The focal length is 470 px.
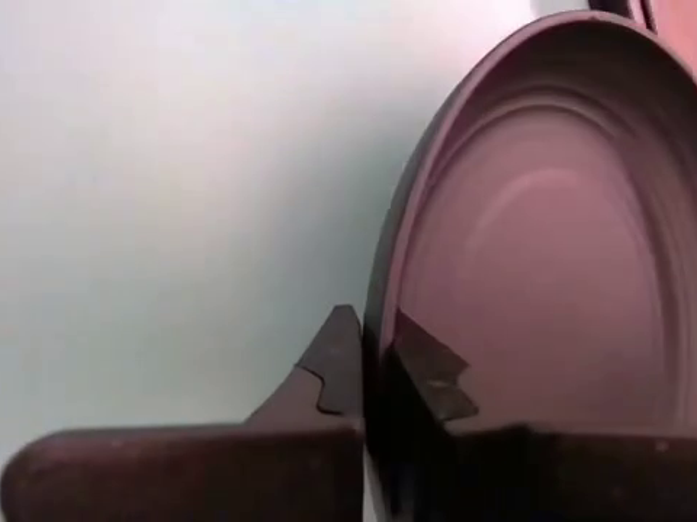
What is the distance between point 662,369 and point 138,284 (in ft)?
0.577

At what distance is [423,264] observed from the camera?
0.406ft

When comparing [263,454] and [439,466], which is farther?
[439,466]

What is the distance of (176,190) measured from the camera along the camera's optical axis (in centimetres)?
12.4

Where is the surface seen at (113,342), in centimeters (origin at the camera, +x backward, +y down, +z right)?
(-11.6, 2.1, -6.0)

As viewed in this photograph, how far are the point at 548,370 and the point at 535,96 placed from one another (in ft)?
0.266

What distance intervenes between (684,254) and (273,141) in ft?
0.491

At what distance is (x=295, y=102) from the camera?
0.459 feet

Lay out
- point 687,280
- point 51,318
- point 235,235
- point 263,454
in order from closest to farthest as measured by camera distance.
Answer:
point 263,454 < point 51,318 < point 235,235 < point 687,280

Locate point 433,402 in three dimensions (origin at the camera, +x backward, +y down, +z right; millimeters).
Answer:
(-66, 20, 12)

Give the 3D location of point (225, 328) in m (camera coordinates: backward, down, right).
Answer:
(-0.130, 0.019, -0.035)

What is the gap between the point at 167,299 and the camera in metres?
0.123

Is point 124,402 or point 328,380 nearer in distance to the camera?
point 328,380

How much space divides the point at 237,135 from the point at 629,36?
0.114 m

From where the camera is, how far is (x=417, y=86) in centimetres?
16.1

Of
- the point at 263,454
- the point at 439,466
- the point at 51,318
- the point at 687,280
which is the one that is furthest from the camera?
the point at 687,280

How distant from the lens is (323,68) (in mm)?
144

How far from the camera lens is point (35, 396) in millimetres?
108

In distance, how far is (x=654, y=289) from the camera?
0.172 meters

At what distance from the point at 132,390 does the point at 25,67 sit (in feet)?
0.272

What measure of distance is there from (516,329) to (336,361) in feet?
0.262

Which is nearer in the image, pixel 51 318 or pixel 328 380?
pixel 328 380

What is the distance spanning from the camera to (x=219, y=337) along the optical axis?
0.426 feet
